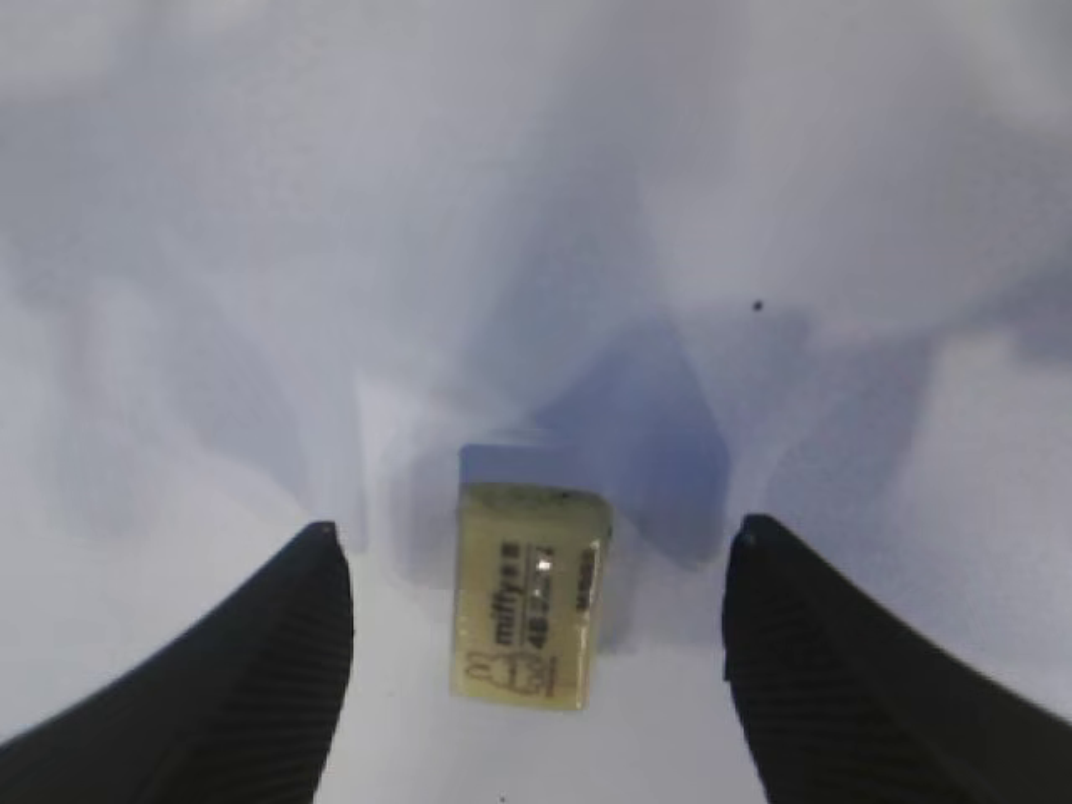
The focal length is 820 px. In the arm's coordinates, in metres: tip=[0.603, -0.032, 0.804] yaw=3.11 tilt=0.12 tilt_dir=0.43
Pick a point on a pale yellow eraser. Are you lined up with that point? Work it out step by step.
Pale yellow eraser: pixel (528, 590)
Where the gripper would land: (531, 541)
Error right in the image ≈ 0.000 m
Error up in the image ≈ -0.004 m
Image right, in the arm's axes = (cos(yaw), sin(yaw)) = (cos(3.11), sin(3.11)) = (-1.000, 0.032)
Image up, in the arm's axes = (-sin(yaw), cos(yaw)) = (-0.032, -1.000)
Move = error right × image right + error up × image up = 0.000 × (-1.000, 0.032) + (-0.004) × (-0.032, -1.000) = (0.000, 0.004) m
Goal = tip + move = (0.603, -0.032) + (0.000, 0.004) = (0.603, -0.028) m
Distance to move = √(0.000² + 0.004²) = 0.004 m
Lined up (within 0.02 m)? 0.004 < 0.02, so yes
